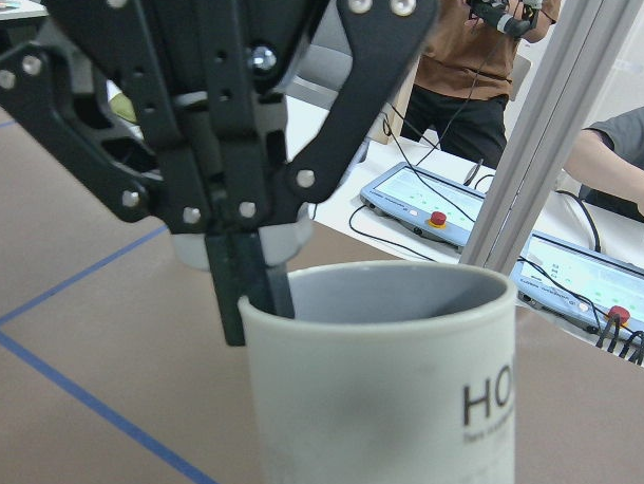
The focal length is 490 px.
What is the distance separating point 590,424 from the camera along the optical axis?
505 millimetres

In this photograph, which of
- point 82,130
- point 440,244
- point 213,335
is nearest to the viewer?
point 82,130

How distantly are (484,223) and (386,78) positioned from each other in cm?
48.8

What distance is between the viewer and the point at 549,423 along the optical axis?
49.8 cm

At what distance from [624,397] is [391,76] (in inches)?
22.58

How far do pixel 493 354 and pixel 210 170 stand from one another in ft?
0.305

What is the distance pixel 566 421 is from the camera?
0.504 metres

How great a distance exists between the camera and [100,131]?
154 millimetres

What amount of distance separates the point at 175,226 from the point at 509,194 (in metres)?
0.478

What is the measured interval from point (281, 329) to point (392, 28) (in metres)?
0.080

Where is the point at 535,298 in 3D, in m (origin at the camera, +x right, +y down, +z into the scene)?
(0.353, 0.093, 0.802)

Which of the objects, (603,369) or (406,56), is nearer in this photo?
(406,56)

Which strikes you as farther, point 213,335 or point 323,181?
point 213,335

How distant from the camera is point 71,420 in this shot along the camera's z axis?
423 millimetres

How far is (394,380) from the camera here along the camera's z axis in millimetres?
120

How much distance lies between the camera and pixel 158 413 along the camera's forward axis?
17.35 inches

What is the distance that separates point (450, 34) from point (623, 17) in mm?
1078

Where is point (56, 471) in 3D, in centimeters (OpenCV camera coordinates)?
(-21.0, 18.1, 38.6)

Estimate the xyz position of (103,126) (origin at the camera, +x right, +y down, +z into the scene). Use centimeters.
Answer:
(-7.0, -3.7, 15.7)

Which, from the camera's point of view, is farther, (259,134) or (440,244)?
(440,244)

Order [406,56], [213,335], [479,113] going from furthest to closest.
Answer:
[479,113], [213,335], [406,56]

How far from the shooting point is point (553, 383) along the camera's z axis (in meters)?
0.544

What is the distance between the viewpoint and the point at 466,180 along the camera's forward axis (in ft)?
3.841
